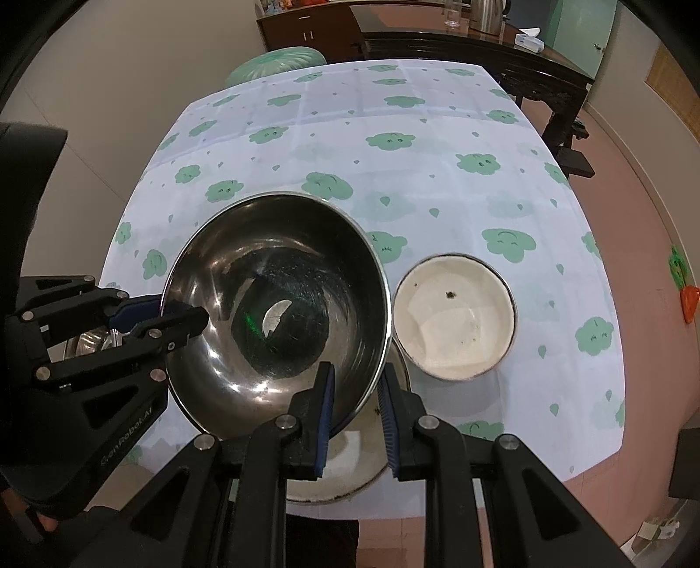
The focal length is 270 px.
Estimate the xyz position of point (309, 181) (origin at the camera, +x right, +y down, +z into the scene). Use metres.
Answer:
(-0.054, -0.153, 0.318)

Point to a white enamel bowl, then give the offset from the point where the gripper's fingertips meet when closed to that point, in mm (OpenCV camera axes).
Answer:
(455, 317), offset (98, -20, 114)

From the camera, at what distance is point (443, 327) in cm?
24.2

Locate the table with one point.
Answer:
(394, 175)

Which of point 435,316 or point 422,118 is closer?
point 435,316

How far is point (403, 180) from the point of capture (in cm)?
30.2

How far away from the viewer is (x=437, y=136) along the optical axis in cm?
32.4

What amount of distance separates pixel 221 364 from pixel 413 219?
0.783 feet

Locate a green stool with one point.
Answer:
[276, 64]

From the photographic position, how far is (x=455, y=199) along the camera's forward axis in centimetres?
28.6

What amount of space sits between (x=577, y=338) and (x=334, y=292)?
0.268 metres

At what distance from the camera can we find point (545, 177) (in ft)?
0.930

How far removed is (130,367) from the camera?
0.082 metres

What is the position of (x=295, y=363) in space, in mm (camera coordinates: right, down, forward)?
(-34, 38, 155)

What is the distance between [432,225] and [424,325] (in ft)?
0.370

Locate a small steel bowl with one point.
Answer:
(88,343)

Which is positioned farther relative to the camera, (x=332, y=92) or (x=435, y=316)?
(x=332, y=92)

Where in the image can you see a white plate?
(350, 463)

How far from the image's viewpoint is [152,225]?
0.339m

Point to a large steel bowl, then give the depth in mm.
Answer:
(280, 315), 162 mm

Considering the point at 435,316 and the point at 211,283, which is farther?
the point at 435,316

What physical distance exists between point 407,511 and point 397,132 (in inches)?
18.28

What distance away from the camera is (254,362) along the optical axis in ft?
0.507
